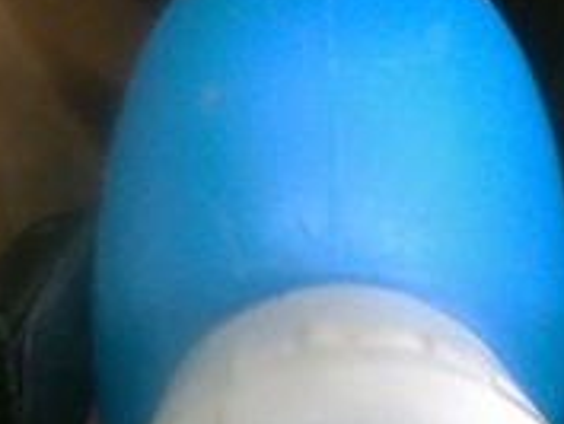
Input: What depth would a depth sensor at the camera report for the blue bottle @ (336,160)?
Output: Somewhere near 76 millimetres.
Input: At what distance from the camera does pixel (62,55) appear?
Output: The depth is 124 millimetres.
Input: Compared to pixel (119,380), how much farther from the lens is pixel (17,43)?
Output: Just about 25 millimetres.
Input: is pixel (195,160) closer than 40 millimetres to the camera
Output: no
Input: Need depth of pixel (160,240) from the camera.
Output: Somewhere near 79 millimetres.
Input: Could you estimate how far pixel (339,106) is from the camera?
Output: Looks like 77 millimetres.
